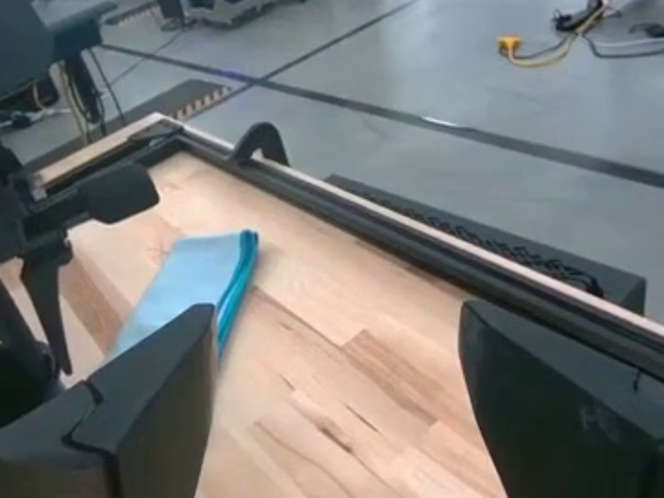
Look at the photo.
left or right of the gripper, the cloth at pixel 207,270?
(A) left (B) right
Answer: A
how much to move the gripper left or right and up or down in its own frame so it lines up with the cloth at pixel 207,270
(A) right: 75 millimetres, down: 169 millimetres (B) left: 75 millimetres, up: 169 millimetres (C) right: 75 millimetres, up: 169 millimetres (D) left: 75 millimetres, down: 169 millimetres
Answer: D
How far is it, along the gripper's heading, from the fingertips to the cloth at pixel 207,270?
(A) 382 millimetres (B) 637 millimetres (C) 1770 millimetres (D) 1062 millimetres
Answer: A
